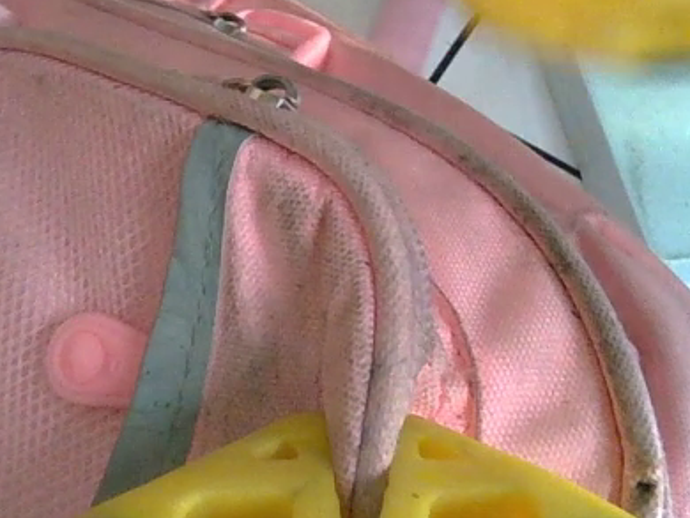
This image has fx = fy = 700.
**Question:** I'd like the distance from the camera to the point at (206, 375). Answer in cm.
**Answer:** 11.0 cm

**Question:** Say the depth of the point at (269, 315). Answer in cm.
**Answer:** 10.7 cm

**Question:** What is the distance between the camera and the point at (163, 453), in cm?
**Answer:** 10.9 cm

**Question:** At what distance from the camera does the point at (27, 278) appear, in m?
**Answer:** 0.118 m

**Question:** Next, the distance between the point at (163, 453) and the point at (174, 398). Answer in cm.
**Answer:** 0.8 cm

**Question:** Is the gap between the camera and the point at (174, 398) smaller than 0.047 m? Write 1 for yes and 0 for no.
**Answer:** 0

